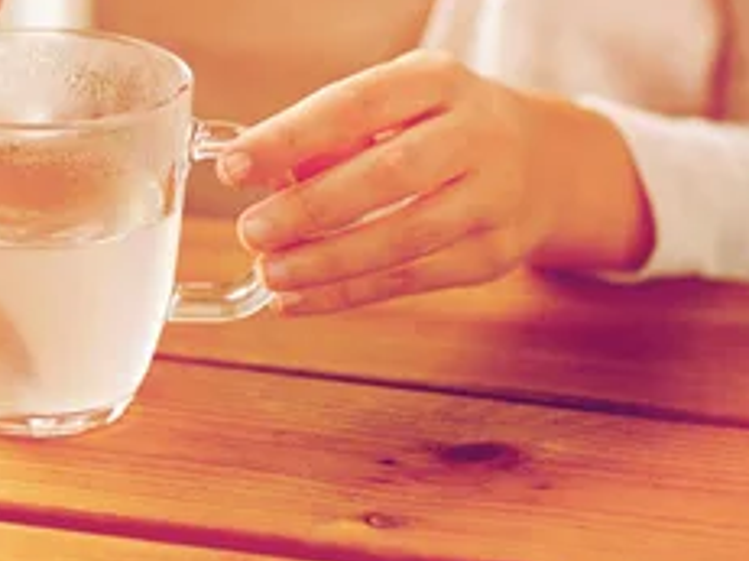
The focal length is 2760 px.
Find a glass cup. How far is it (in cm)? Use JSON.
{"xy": [47, 222], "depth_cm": 78.8}
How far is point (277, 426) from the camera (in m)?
0.820
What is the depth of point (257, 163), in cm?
81.6
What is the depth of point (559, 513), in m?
0.780
